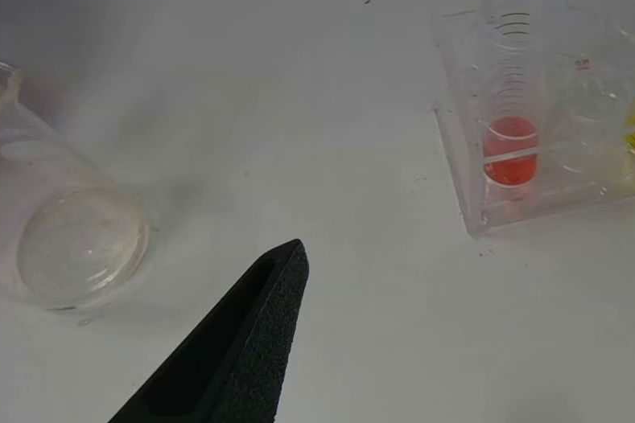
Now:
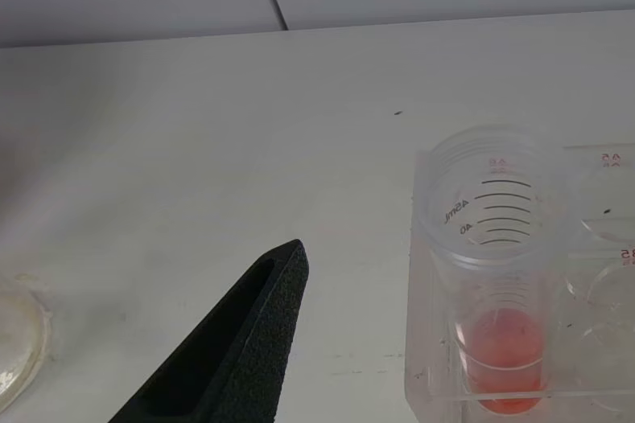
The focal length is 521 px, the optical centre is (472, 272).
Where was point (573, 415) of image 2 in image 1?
[552, 191]
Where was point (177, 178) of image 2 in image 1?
[197, 79]
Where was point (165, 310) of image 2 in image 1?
[232, 180]
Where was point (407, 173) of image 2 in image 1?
[390, 47]
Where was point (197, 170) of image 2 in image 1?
[212, 70]
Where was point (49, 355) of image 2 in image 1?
[151, 228]
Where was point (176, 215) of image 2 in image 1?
[210, 109]
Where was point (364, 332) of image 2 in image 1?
[393, 166]
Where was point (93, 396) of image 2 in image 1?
[202, 247]
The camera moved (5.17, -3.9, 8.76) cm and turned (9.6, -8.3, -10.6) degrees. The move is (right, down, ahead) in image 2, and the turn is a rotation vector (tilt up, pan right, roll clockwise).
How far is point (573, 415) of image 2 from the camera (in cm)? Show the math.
Match in image 1: (552, 191)
Lens distortion: small
With the camera's turn undone = (552, 191) rotated by (-9.6, 8.3, 10.6) degrees = (636, 301)
Shift in y = 301 - 415 = -114 px
Pixels from centre = 301 - 272 = 29 px
Depth = (focal length * move down - pixels from centre * move ahead) / shift = (521 * (-3.9) - 29 * 8.76) / (-114) = (-2031.9 - 254.04) / (-114) = -2285.94 / (-114) = 20.1 cm
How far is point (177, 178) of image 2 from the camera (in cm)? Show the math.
Match in image 1: (197, 79)
Lens distortion: small
With the camera's turn undone = (197, 79) rotated by (-9.6, 8.3, 10.6) degrees = (325, 146)
Shift in x = 325 - 177 = 148 px
Pixels from centre = 325 - 472 = -147 px
Depth = (focal length * move right - pixels from centre * move ahead) / shift = (521 * 5.17 - (-147) * 8.76) / 148 = (2693.57 - (-1287.72)) / 148 = 3981.29 / 148 = 26.9 cm
